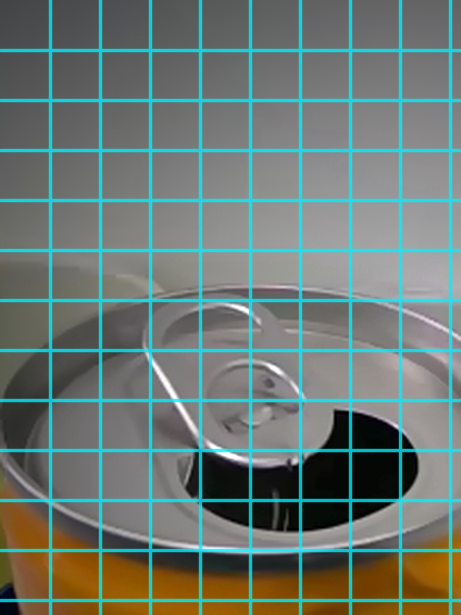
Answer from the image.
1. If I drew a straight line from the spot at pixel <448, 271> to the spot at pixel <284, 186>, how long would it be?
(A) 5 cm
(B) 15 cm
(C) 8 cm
C
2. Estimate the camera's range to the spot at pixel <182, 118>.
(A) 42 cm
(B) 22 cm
A
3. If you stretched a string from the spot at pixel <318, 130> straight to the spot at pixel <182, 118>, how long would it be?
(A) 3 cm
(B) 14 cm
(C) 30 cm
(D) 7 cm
D
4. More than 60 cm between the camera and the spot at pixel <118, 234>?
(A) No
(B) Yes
A
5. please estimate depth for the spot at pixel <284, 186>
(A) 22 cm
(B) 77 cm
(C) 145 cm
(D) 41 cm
D
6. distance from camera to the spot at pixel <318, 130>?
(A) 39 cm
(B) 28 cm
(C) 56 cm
A
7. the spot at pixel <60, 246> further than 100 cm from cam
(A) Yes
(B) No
B
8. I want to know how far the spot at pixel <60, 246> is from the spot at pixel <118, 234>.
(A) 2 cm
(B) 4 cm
B
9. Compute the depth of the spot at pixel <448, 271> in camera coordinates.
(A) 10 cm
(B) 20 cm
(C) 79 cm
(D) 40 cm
D
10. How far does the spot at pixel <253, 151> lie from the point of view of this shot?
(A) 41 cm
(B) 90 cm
A
